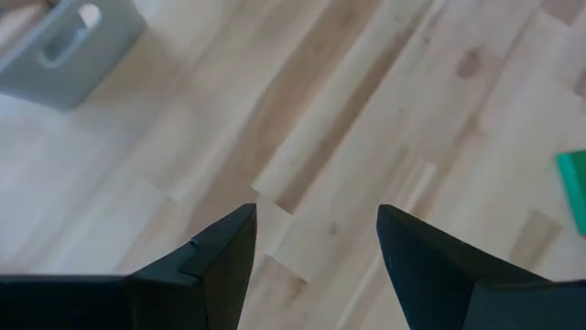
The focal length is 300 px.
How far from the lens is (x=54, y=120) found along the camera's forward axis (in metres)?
0.272

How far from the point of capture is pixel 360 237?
10.45 inches

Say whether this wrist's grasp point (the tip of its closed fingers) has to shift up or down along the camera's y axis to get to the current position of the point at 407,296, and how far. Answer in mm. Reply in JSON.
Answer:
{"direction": "down", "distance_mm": 18}

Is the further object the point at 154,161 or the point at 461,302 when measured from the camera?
the point at 154,161

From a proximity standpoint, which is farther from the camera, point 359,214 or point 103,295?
point 359,214

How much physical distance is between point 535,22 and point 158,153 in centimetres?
40.2

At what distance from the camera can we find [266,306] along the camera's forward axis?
254 millimetres

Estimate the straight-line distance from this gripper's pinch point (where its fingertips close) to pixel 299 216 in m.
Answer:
0.159

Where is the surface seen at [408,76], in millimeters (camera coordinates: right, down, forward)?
(112, -90, 291)

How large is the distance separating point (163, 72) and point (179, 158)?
85 millimetres

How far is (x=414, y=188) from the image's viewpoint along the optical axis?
0.274 m

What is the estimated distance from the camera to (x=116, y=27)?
256mm

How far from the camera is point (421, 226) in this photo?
0.087 metres

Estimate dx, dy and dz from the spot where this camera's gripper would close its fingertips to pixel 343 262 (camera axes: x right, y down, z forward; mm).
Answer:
(33, 64, 152)

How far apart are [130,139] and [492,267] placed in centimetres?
28.9

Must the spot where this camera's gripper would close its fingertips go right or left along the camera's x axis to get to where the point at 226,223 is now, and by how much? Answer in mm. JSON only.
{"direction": "left", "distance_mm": 30}

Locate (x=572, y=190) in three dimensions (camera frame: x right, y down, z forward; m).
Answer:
(0.257, 0.020, 0.272)

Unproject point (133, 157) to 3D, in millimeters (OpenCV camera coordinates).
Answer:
(-148, -10, 269)

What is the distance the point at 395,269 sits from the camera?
0.304 ft

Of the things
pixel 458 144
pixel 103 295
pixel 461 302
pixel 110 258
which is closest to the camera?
pixel 103 295

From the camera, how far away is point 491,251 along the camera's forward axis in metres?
0.268

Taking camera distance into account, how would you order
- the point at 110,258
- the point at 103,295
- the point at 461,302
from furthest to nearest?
1. the point at 110,258
2. the point at 461,302
3. the point at 103,295

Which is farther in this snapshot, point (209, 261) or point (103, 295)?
point (209, 261)

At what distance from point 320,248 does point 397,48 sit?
210mm

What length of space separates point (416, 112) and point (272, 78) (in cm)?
14.3

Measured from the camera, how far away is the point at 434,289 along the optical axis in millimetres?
73

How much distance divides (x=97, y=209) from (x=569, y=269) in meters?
0.429
